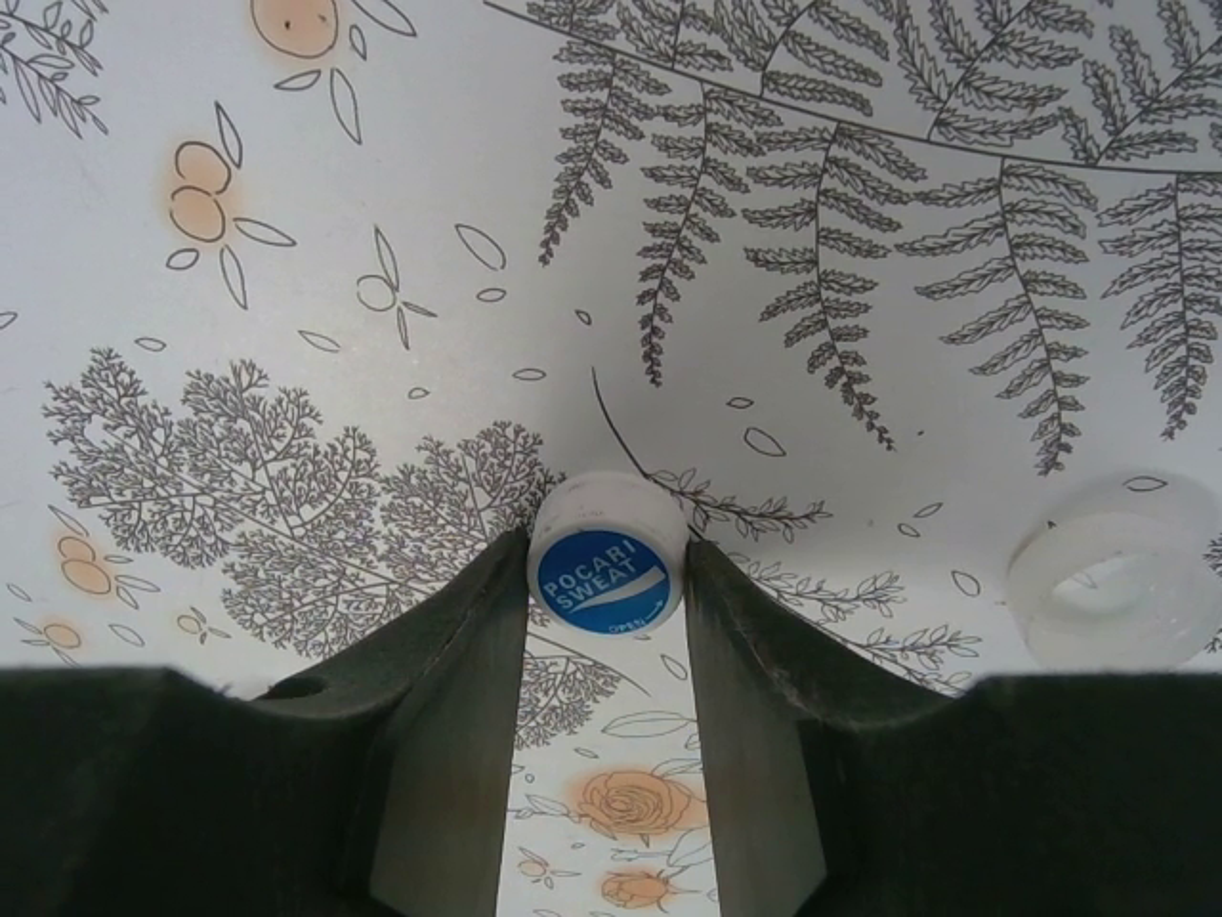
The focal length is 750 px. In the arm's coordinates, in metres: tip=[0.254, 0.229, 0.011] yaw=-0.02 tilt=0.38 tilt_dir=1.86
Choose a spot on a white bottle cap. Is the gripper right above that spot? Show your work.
White bottle cap: at (608, 543)
Spot straight below the gripper: (605, 552)
Gap right in the picture: about 0.002 m
Gap up in the picture: about 0.010 m
Picture right, in the arm's axes = (cos(yaw), sin(yaw)) = (cos(-0.02), sin(-0.02)) = (1.000, -0.020)
Picture up, in the arm's axes = (-sin(yaw), cos(yaw)) = (0.020, 1.000)
Move = gap right * picture right + gap up * picture up = 0.002 * (1.000, -0.020) + 0.010 * (0.020, 1.000) = (0.002, 0.010) m
Target = tip + move = (0.254, 0.229) + (0.002, 0.010) = (0.256, 0.239) m
Distance to move = sqrt(0.002^2 + 0.010^2) = 0.010 m
Lined up (within 0.02 m)? 0.010 < 0.02, so yes
